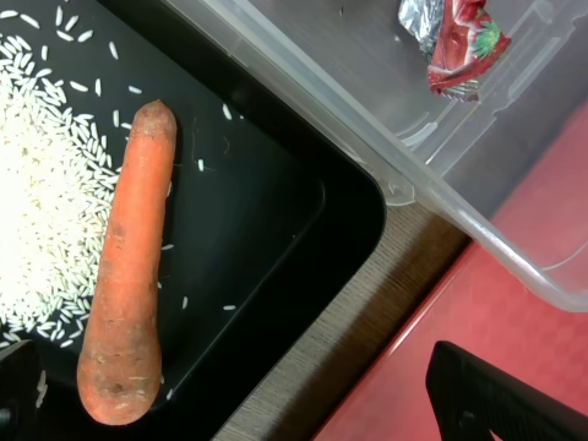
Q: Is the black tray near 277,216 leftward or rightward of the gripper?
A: Right!
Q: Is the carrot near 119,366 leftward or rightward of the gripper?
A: Left!
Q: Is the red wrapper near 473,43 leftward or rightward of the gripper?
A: Right!
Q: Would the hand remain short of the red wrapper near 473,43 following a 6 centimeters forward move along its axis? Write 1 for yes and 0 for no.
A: 1
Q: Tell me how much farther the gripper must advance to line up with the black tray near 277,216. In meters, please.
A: Close to 0.108 meters.
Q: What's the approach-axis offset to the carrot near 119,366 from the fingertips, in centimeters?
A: 5.5 centimeters more.
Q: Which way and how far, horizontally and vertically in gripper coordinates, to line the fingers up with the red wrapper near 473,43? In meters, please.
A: Shift 0.095 meters right and 0.067 meters up.
